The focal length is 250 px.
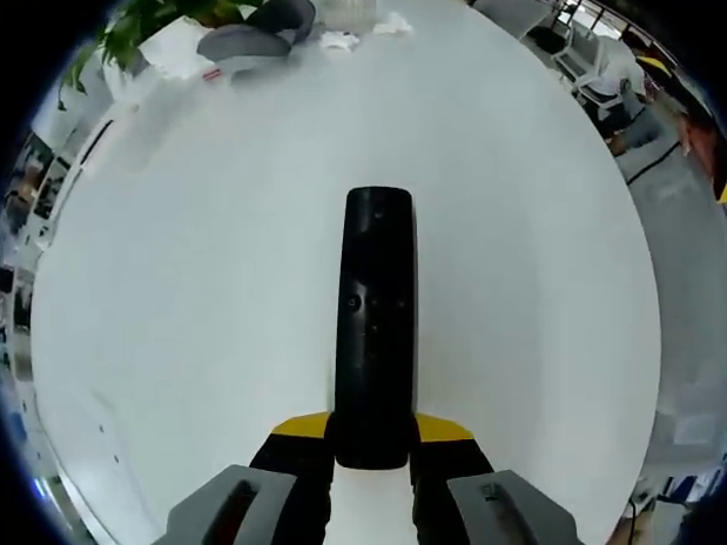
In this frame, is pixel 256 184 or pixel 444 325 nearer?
pixel 444 325

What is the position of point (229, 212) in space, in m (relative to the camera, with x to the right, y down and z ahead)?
(-0.090, -0.042, 0.146)

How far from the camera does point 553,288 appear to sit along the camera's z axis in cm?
12.9

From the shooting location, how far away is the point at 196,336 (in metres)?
0.125

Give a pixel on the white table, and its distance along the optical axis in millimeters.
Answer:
[196, 282], 134 millimeters

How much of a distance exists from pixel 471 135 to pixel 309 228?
14.3 centimetres

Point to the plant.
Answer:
[161,12]

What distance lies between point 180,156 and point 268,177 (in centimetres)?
11.6

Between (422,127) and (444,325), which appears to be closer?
(444,325)

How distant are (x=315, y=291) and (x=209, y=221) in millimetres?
94

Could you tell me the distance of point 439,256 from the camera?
5.32 inches

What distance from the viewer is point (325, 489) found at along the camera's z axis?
5.9 cm

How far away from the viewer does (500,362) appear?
119mm

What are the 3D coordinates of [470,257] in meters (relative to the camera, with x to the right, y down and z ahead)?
(0.062, -0.009, 0.135)

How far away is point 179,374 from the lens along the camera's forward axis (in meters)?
0.119

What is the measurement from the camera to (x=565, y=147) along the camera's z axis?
0.543ft

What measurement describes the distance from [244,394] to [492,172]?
216 millimetres

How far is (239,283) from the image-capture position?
13.3 centimetres

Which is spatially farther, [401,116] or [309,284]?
[401,116]

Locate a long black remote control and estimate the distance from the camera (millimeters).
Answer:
[375, 323], 105 millimeters
